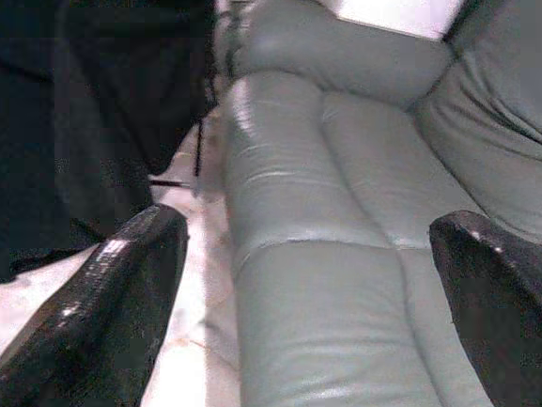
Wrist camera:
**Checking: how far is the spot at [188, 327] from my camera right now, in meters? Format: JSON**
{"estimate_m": 0.965}

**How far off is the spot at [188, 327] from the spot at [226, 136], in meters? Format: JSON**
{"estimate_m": 0.496}

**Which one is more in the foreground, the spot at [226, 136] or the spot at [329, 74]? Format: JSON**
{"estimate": "spot at [226, 136]"}

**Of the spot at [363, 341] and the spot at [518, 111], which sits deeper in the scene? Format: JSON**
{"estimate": "spot at [518, 111]"}

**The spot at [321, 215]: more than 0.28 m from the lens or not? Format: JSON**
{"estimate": true}

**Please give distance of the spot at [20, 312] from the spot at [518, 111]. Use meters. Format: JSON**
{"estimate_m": 1.197}

